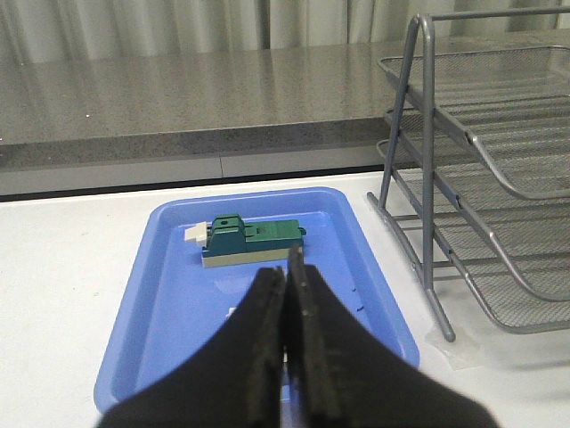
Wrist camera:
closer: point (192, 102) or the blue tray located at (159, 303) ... The blue tray located at (159, 303).
